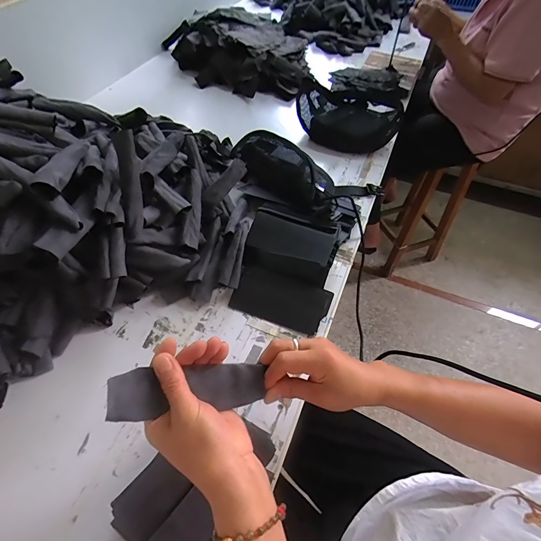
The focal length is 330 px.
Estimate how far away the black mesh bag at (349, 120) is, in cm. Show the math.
Endpoints: (296, 103), (398, 130)
Physical size ~ 27.9 cm
Size in pixels = sqrt((398 - 296)**2 + (130 - 103)**2) = 106 px
Distance = focal length * physical size / size in pixels = 330 * 27.9 / 106 = 86.9 cm
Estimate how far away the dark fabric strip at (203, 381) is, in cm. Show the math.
Endpoints: (106, 396), (266, 390)
Physical size ~ 15.1 cm
Size in pixels = sqrt((266 - 106)**2 + (396 - 390)**2) = 160 px
Distance = focal length * physical size / size in pixels = 330 * 15.1 / 160 = 31.1 cm
